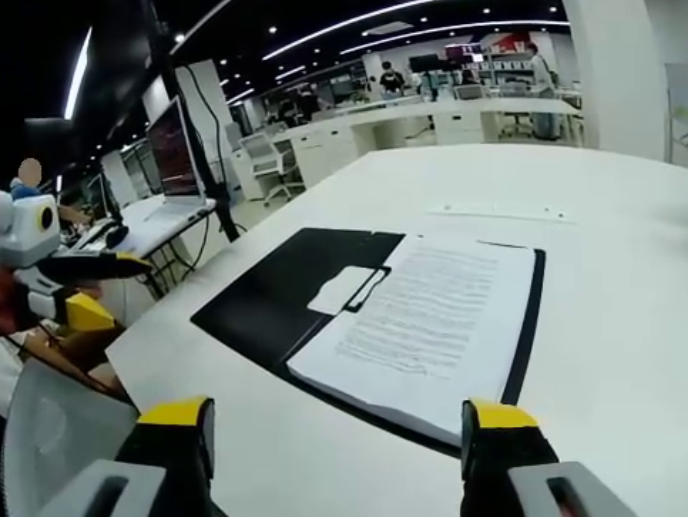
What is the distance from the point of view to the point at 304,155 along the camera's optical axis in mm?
2920

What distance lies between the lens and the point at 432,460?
0.193 meters

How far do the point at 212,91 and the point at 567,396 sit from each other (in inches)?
204.33

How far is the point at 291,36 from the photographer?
14.090 feet

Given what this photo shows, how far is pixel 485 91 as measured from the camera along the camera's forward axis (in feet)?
11.289

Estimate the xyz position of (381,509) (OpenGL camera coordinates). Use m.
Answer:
(0.030, -0.187, -0.167)

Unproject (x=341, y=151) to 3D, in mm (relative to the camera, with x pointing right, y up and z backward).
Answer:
(-20, 994, -2680)

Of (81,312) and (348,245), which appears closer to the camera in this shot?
(81,312)

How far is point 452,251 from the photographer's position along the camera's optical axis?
0.422m

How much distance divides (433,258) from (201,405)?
0.364 metres

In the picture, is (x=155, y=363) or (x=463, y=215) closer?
(x=155, y=363)

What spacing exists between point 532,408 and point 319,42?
623.6 centimetres

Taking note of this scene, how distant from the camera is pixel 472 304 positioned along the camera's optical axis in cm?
32.2

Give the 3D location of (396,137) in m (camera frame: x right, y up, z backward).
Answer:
(0.640, 1.462, -3.394)

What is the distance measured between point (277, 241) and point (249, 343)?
0.313 metres

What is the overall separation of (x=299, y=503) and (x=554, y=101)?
3294mm

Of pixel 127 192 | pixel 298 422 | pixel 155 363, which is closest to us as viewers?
pixel 298 422

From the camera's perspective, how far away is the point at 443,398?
0.756ft

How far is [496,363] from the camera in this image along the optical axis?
24.3cm

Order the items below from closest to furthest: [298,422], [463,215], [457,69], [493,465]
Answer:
[493,465]
[298,422]
[463,215]
[457,69]

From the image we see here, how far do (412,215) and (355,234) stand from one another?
12.0cm

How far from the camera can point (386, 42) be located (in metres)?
4.882

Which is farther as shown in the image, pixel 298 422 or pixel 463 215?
pixel 463 215
